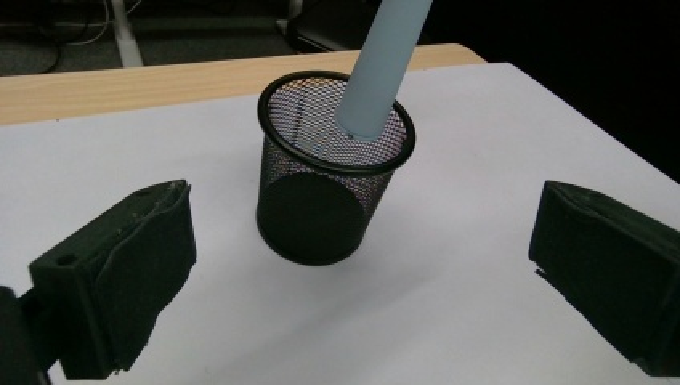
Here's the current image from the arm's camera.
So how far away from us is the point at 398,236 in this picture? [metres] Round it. About 0.28 metres.
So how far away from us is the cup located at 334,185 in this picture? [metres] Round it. About 0.18 metres.
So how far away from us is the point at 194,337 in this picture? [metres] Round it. About 0.20 metres.
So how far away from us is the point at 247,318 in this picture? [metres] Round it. About 0.21 metres.
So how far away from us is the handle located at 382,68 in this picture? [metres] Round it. About 0.17 metres.
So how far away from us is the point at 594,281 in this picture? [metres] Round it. About 0.07 metres.
